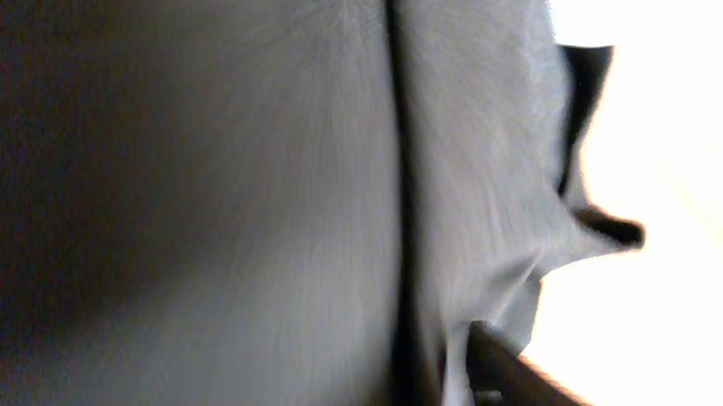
**Question:** Estimate depth: the spot at pixel 660,381. Answer in cm. Roughly is fine. Answer in JSON.
**Answer:** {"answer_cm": 60}

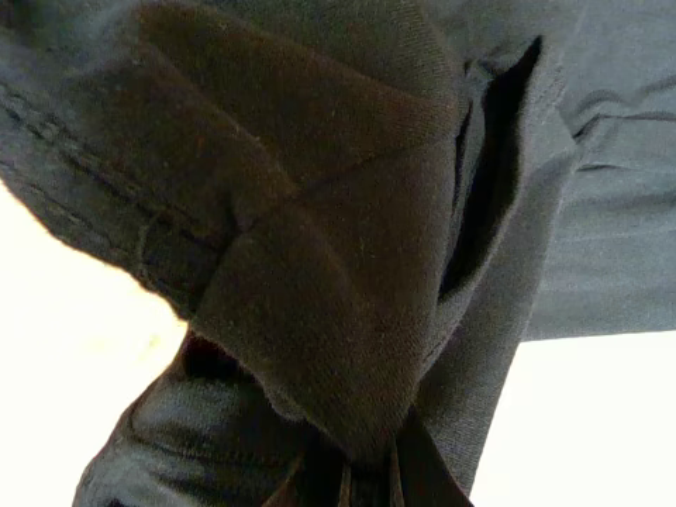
**Question:** Estimate depth: the spot at pixel 361,369. Answer in cm. Roughly is fine. Answer in JSON.
**Answer:** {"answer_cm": 9}

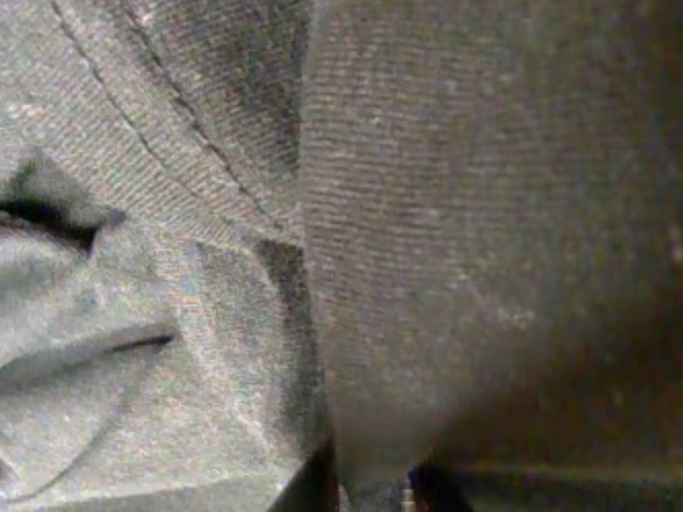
**Question:** Estimate depth: the spot at pixel 145,77. Answer in cm. Roughly is fine. Answer in JSON.
**Answer:** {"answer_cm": 10}

